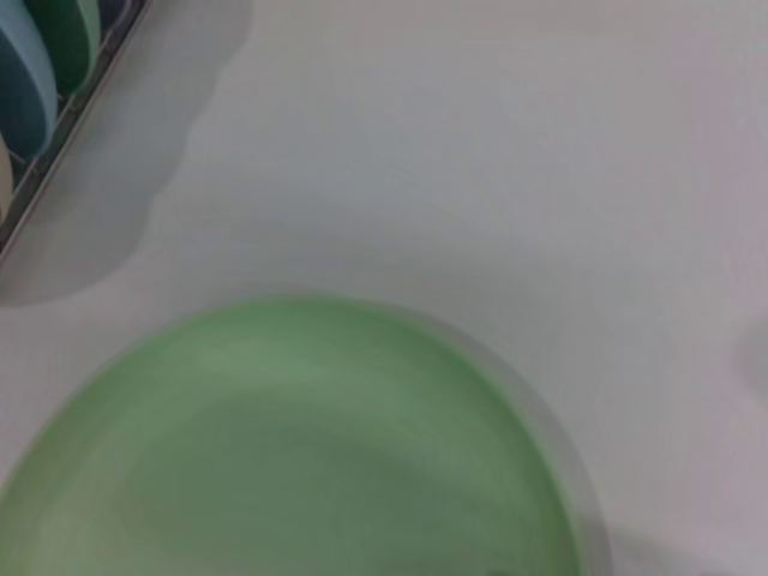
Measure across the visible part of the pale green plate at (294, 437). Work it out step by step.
Physical size ≈ 18.6 cm
Opposite edges: (41, 436), (529, 436)
Apparent size = 529 - 41 = 488 px
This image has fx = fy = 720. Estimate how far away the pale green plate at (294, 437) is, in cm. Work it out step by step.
Depth = focal length × physical size / apparent size = 720 × 18.6 / 488 = 27.4 cm
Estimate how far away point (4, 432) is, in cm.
29.6
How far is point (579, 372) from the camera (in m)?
0.25
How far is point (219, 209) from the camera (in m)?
0.32
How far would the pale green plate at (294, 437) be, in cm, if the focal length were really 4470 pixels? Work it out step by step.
Depth = focal length × physical size / apparent size = 4470 × 18.6 / 488 = 170.4 cm
